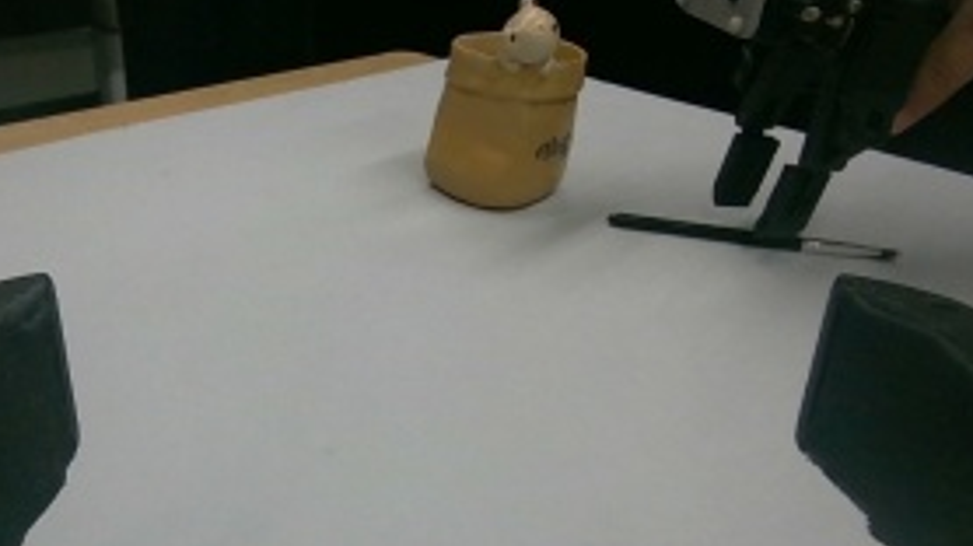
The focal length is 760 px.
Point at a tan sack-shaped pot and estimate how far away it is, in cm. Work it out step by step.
Position in the image: (505, 110)
Opposite edges: (486, 207), (515, 67)
Size in the image = √((515 − 486)² + (207 − 67)²) = 143 px
True size ≈ 7.4 cm
Distance from the camera = focal length × true size ÷ size in the image = 760 × 7.4 ÷ 143 = 39.3 cm
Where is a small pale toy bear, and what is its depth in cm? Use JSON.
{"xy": [530, 29], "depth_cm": 36.2}
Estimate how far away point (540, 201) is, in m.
0.435
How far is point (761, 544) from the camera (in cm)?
22.6
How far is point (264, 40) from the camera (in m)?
2.695
